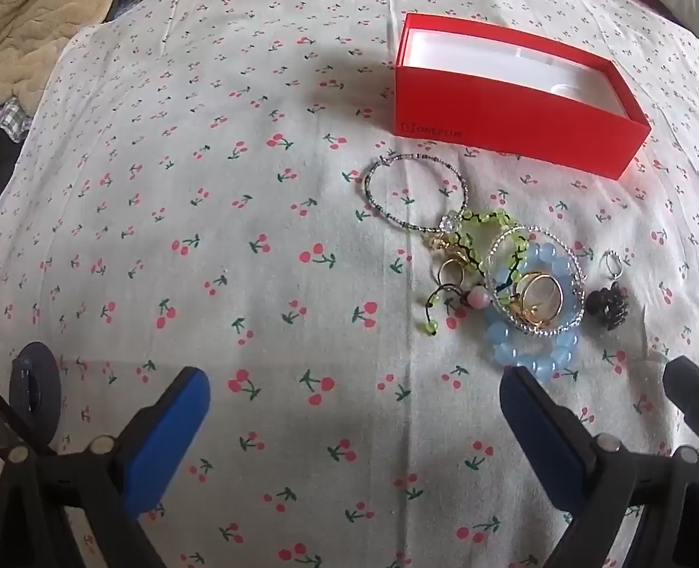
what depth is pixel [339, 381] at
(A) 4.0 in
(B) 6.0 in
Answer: B
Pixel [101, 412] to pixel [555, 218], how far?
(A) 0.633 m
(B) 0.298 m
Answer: B
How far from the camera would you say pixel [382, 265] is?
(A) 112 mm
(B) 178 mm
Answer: B
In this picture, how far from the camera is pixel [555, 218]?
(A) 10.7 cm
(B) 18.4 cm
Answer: B
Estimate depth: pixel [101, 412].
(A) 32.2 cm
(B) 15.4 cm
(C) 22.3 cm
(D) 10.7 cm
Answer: B
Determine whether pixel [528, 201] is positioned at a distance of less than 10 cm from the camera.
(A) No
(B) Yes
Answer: A
